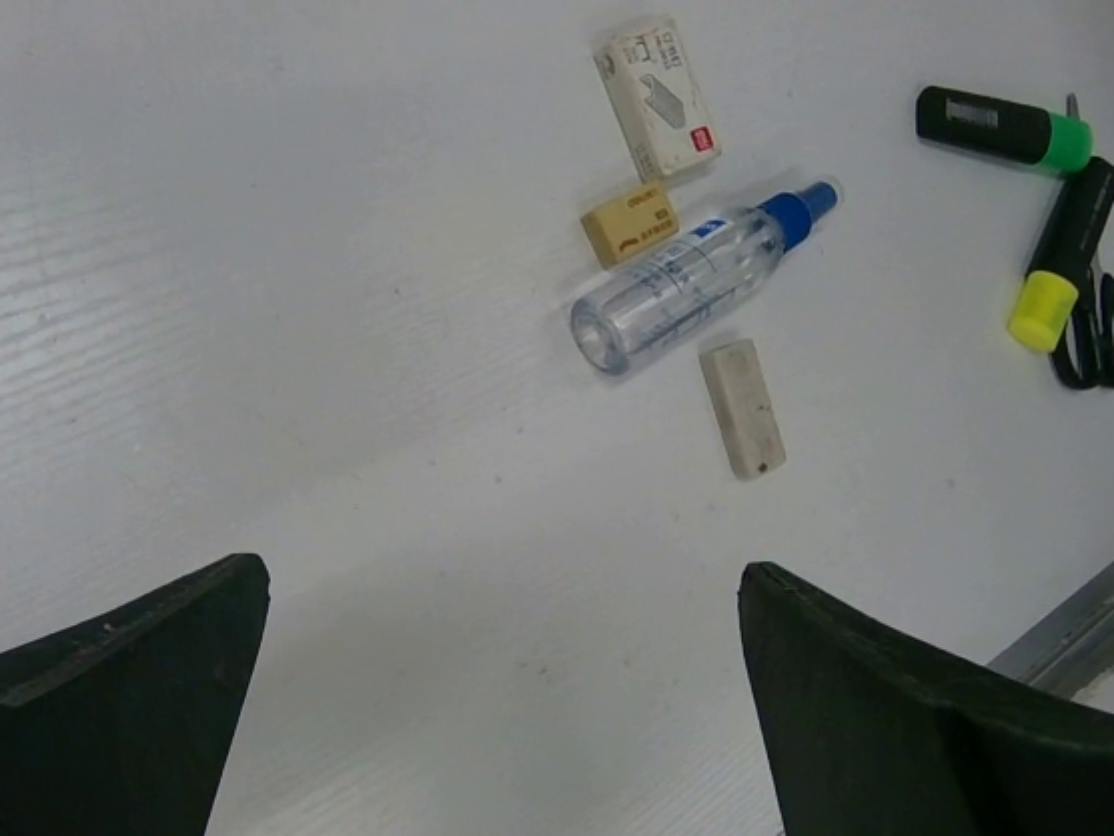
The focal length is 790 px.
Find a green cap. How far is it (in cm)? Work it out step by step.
Pixel: (1070, 133)
Edge pixels: (1064, 170), (1073, 119)
Size in the image = √((1073 − 1064)² + (170 − 119)²) = 52 px
Actual size ≈ 2.4 cm
Depth = focal length × actual size / size in the image = 790 × 2.4 / 52 = 36.5 cm
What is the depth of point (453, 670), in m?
0.278
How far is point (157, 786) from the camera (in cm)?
10.7
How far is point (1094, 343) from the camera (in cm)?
40.3
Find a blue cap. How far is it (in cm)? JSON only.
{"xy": [796, 211], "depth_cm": 30.7}
